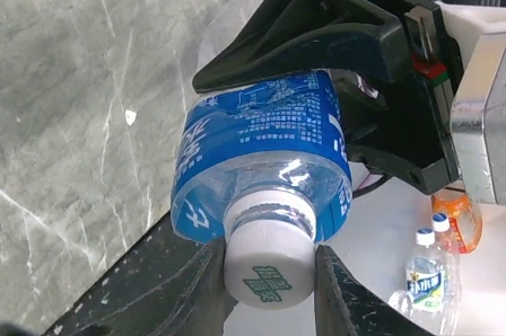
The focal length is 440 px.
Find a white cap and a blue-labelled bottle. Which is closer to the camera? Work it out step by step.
White cap: pixel (425, 235), depth ≈ 72.8 cm
Blue-labelled bottle: pixel (262, 183), depth ≈ 14.9 cm
Depths: 14.9 < 72.8
Closer: blue-labelled bottle
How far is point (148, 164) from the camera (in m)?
0.30
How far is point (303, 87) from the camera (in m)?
0.18
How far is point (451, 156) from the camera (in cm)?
19.3
